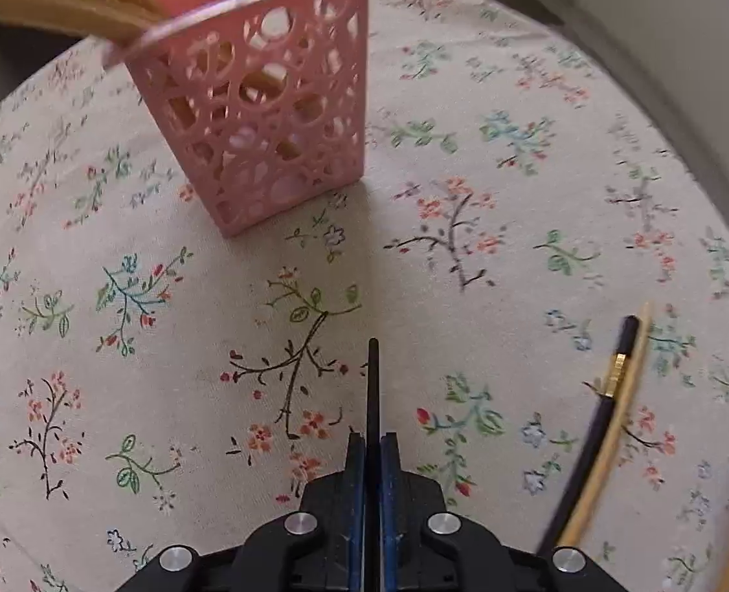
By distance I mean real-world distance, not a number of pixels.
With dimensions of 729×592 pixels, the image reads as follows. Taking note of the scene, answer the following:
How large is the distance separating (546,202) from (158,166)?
19.5 centimetres

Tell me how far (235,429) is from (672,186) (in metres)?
0.278

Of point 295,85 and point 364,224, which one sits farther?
point 364,224

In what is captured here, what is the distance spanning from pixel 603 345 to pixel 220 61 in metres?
0.176

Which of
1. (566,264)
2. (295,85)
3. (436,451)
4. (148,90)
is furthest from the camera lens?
(566,264)

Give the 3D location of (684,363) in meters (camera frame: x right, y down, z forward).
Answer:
(0.157, 0.027, 0.149)

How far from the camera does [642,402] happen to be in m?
0.141

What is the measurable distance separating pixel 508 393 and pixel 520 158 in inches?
4.73

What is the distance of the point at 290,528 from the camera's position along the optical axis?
0.070 meters

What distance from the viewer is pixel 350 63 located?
0.373ft

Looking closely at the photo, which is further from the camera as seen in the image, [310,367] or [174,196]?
[174,196]

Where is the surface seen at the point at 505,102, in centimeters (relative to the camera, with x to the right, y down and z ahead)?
(8.0, -11.6, 20.4)

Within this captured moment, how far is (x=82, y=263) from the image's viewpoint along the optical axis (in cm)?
16.0

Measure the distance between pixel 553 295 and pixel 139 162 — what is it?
21.6 centimetres

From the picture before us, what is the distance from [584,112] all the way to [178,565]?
28.7 cm

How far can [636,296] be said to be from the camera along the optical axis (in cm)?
16.0

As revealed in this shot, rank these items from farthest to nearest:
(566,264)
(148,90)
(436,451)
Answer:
1. (566,264)
2. (436,451)
3. (148,90)

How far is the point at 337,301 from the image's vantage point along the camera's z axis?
0.155 meters

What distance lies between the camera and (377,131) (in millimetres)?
189

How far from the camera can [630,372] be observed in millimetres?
143

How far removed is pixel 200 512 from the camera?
0.123m

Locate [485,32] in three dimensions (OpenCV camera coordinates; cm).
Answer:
(8.5, -19.8, 23.7)

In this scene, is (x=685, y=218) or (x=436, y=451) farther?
(x=685, y=218)
